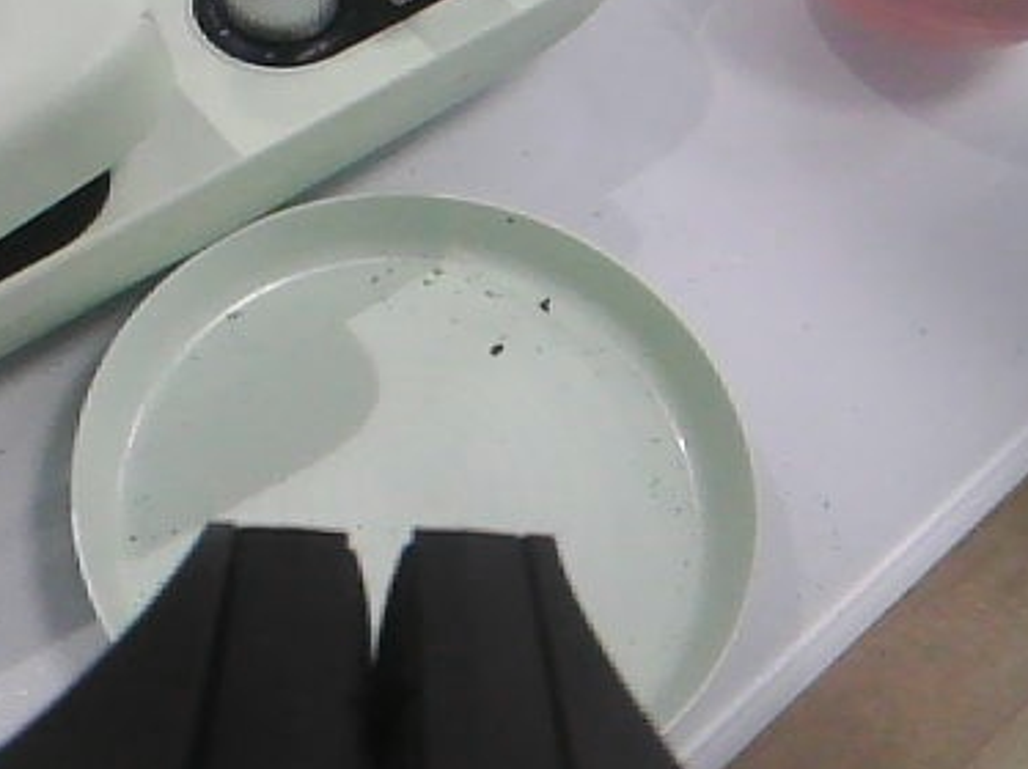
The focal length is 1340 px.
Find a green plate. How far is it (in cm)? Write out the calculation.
Pixel: (375, 366)
Edges: (93, 384), (752, 495)
Span in the image = sqrt((752 - 93)**2 + (495 - 384)**2) = 668 px
True span ~ 18.5 cm
Depth = focal length * true span / span in the image = 1340 * 18.5 / 668 = 37.1 cm
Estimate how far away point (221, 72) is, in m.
0.388
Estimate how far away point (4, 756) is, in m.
0.079
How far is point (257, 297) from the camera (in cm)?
40.9
